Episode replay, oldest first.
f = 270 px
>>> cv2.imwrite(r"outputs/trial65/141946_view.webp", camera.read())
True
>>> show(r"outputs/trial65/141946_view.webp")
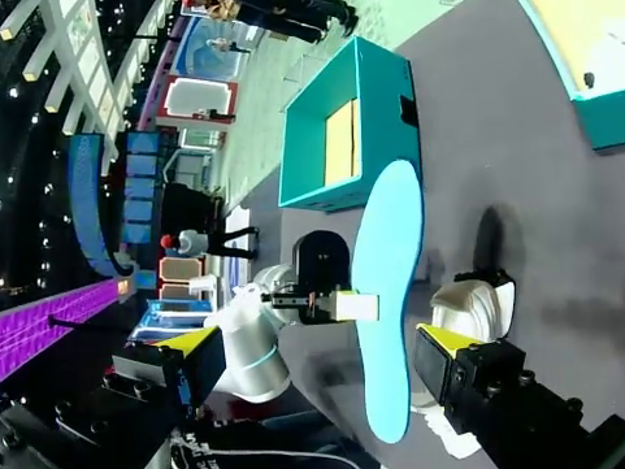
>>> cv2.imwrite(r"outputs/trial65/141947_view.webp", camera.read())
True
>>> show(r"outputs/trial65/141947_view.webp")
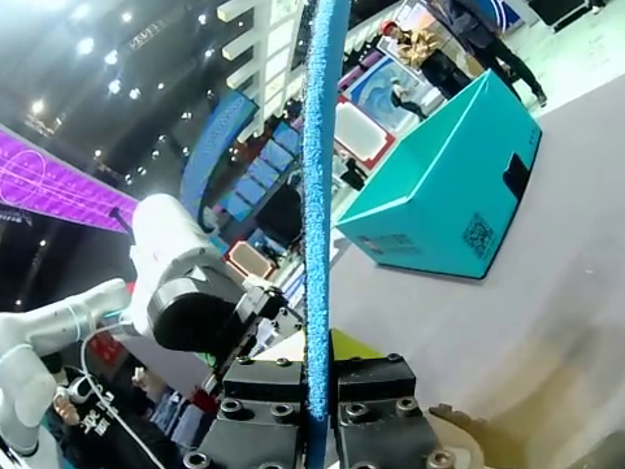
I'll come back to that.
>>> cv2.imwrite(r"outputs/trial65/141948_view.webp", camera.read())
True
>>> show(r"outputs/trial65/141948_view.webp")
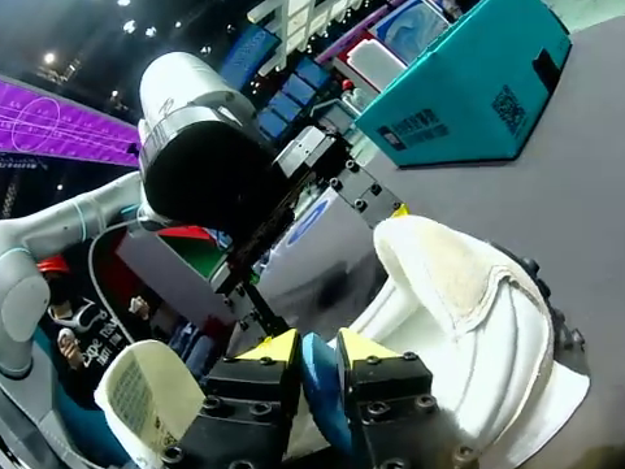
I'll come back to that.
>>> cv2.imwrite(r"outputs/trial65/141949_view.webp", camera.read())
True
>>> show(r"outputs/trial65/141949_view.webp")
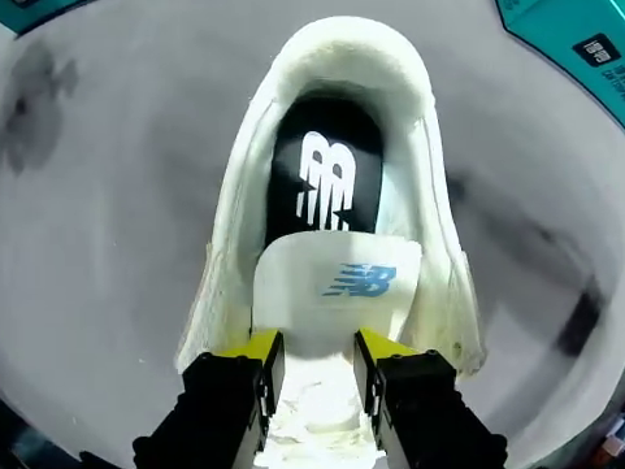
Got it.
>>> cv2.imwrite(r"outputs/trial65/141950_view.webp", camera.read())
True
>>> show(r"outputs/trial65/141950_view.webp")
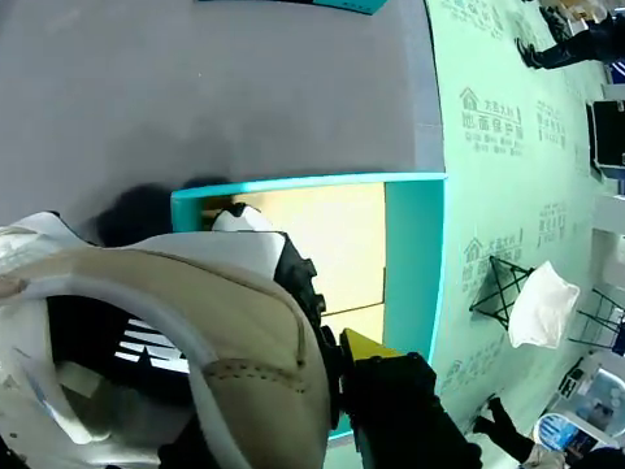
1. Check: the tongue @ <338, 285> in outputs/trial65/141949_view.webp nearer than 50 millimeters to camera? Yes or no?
No
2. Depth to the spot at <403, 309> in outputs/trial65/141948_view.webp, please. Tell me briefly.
Looks like 115 millimeters.
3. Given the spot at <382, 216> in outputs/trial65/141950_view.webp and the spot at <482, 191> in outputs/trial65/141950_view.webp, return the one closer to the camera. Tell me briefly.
Should be the spot at <382, 216> in outputs/trial65/141950_view.webp.
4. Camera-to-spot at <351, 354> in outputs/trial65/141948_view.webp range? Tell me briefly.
Looks like 91 millimeters.
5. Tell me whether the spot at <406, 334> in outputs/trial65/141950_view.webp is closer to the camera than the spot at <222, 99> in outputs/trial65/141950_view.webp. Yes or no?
No
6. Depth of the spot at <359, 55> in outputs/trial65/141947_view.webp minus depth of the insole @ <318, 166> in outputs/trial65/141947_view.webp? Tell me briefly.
About 7609 millimeters.
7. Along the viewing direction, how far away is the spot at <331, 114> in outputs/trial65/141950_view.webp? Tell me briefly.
385 millimeters from the camera.
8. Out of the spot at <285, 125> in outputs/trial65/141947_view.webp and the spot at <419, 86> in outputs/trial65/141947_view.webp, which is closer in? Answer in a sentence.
I'd say the spot at <419, 86> in outputs/trial65/141947_view.webp.
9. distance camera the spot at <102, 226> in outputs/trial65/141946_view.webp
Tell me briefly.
About 6133 millimeters.
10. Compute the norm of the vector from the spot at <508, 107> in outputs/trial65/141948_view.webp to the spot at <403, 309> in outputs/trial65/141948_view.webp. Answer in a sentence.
I'd say 257 millimeters.
